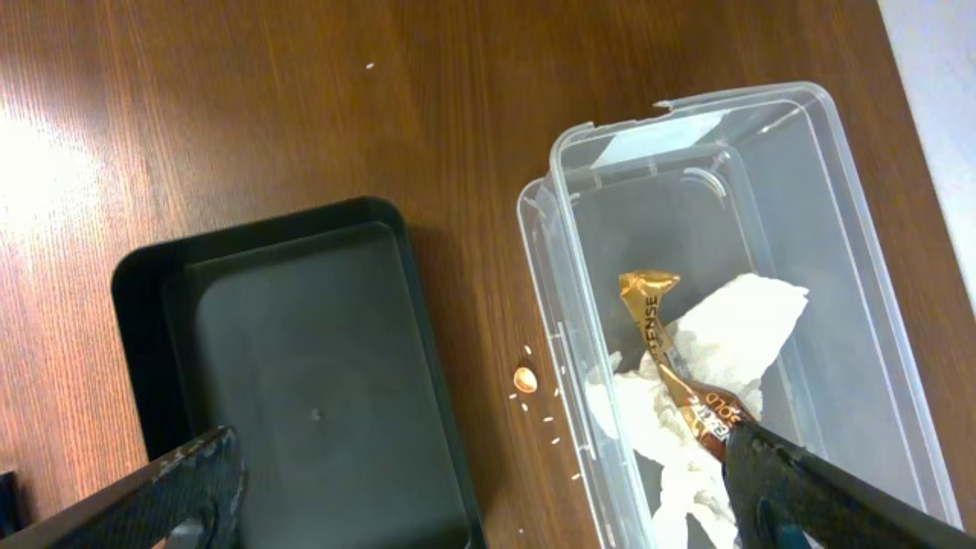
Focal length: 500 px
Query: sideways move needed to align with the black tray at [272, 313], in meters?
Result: left 0.155 m
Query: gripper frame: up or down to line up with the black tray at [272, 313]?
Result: down
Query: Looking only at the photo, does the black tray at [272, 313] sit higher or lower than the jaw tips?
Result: higher
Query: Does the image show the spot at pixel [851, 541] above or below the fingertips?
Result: below
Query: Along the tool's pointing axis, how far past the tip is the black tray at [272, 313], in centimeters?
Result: 23.4 cm
